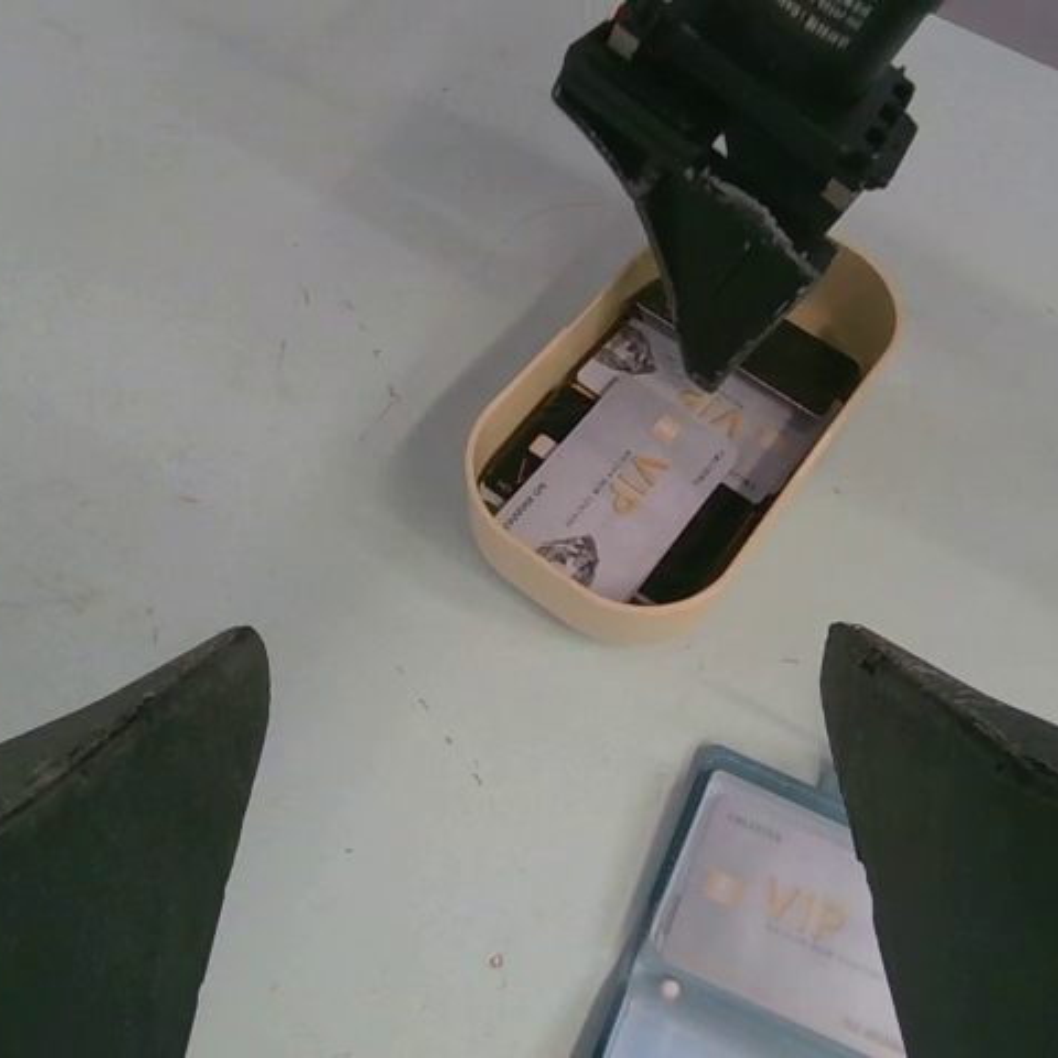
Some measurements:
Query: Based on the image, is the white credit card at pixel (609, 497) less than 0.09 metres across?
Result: yes
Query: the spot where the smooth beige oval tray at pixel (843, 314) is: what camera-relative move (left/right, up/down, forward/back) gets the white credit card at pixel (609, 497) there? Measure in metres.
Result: right 0.098, up 0.076 and forward 0.044
